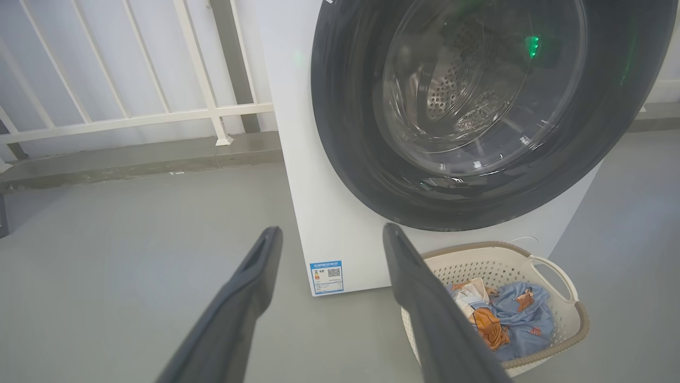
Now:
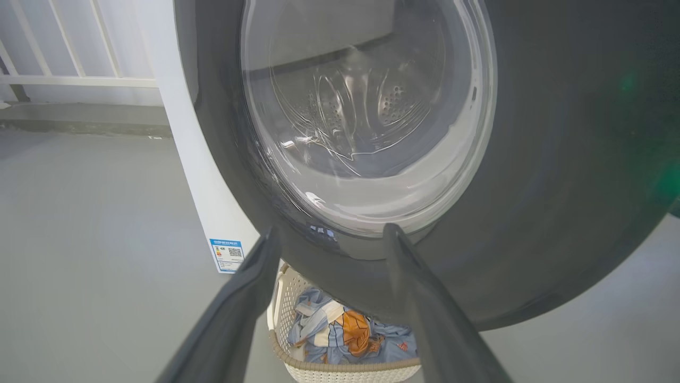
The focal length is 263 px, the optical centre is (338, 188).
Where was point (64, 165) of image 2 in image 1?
[90, 219]
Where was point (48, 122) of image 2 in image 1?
[57, 176]
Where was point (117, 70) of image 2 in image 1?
[126, 110]
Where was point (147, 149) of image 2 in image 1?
[172, 187]
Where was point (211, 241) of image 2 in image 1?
[311, 266]
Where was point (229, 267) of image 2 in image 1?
[325, 288]
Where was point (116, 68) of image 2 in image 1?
[124, 109]
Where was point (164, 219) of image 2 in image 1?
[227, 255]
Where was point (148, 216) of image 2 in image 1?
[208, 255]
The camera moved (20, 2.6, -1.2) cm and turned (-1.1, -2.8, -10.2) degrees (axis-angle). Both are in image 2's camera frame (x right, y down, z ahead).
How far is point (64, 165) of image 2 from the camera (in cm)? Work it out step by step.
Same point in image 1: (90, 219)
Lens distortion: too large to triangulate
Depth ≈ 91.8 cm
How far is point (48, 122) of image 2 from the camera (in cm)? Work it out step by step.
Same point in image 1: (57, 176)
Lens distortion: too large to triangulate
Depth ≈ 105.8 cm
